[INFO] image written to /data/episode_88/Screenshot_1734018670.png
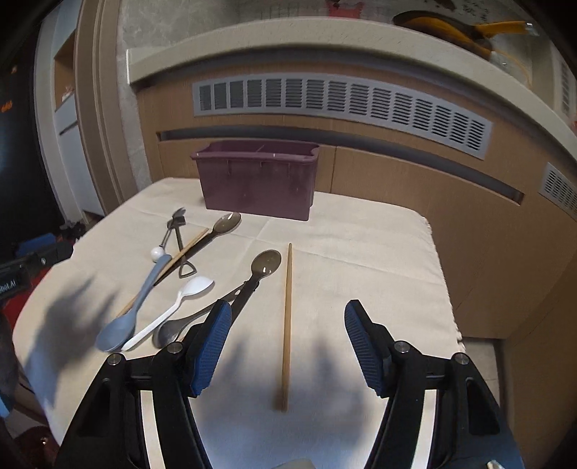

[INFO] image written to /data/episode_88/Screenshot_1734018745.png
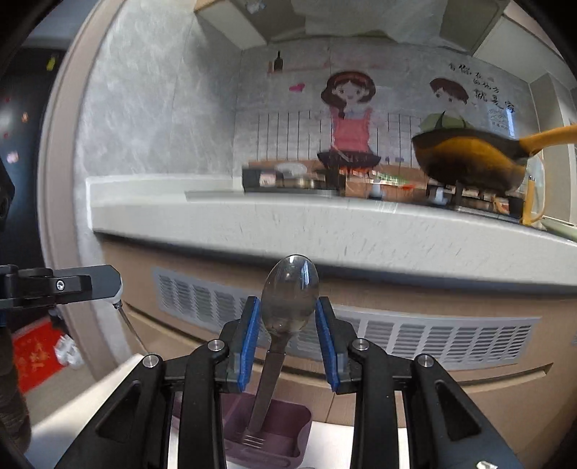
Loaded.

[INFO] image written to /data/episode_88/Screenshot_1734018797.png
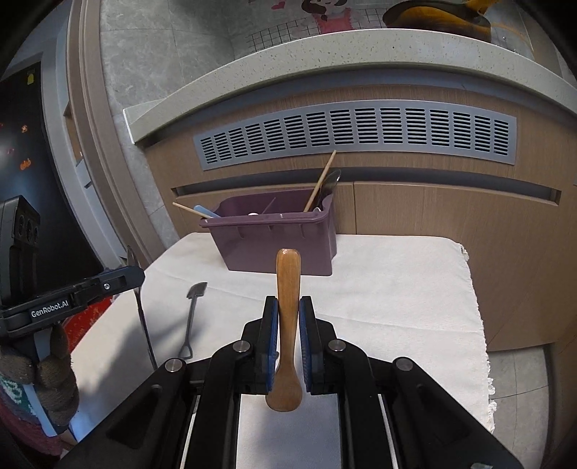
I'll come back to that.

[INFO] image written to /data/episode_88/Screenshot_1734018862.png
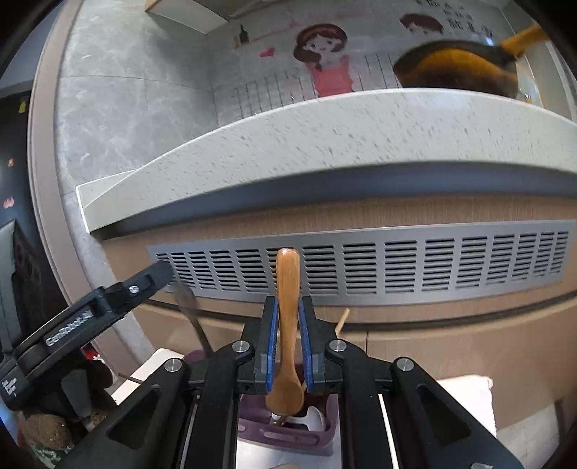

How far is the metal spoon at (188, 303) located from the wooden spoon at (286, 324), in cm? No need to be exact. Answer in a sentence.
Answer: That's roughly 24 cm.
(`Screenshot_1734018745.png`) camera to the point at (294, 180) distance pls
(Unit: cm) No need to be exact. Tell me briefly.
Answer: Close to 47 cm.
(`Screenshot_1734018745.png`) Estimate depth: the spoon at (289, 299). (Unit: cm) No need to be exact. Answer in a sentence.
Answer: It's roughly 12 cm from the lens.
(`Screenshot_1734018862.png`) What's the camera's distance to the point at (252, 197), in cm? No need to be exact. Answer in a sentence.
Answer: I'd say 21 cm.
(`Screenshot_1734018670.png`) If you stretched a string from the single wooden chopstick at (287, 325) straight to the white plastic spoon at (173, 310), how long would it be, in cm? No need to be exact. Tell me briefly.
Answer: About 12 cm apart.
